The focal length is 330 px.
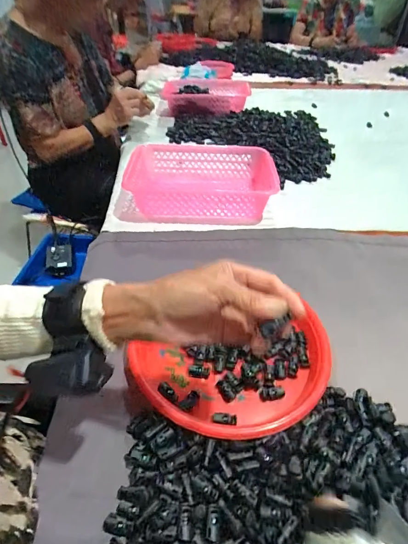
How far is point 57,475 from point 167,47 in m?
2.260

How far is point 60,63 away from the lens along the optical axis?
0.862 meters

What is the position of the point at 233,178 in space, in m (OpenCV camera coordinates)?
(0.070, -0.227, 0.794)

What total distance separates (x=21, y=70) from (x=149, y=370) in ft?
2.772

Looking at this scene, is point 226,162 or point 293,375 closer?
point 293,375

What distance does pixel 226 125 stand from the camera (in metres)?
1.056

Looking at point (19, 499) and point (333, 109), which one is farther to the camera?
point (333, 109)

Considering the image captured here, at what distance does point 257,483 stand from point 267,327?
174 millimetres

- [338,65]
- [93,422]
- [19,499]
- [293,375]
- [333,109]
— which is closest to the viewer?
[19,499]

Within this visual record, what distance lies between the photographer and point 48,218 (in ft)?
3.561

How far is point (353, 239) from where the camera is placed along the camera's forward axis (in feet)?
2.076

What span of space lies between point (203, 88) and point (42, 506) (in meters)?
1.270

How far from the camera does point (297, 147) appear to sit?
0.886 m

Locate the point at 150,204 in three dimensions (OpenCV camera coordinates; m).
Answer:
(-0.111, -0.139, 0.678)

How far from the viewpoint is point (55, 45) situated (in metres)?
0.842

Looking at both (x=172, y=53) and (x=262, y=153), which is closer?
(x=262, y=153)

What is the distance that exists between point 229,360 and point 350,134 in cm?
96.7

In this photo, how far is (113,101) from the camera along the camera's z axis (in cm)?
94.7

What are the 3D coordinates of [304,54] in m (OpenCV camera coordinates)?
(0.626, -1.353, 2.051)

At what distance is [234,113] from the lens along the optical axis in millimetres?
1079

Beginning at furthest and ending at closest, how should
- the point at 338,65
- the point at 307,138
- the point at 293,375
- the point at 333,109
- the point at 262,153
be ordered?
the point at 338,65 → the point at 333,109 → the point at 307,138 → the point at 262,153 → the point at 293,375

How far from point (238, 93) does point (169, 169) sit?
0.544 metres

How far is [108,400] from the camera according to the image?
0.391 meters
